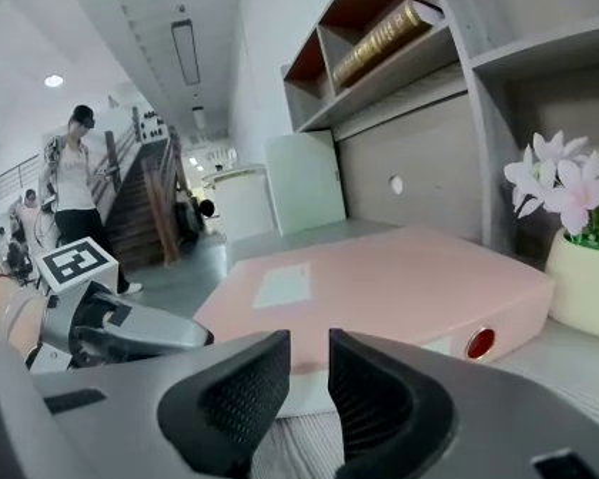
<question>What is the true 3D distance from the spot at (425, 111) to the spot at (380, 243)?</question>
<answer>~0.307 m</answer>
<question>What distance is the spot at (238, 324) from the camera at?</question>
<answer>~0.163 m</answer>
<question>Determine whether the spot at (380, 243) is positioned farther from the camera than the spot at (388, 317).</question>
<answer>yes</answer>
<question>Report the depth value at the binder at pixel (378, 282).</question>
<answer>~0.196 m</answer>
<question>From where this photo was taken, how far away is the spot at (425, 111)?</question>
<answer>~0.359 m</answer>
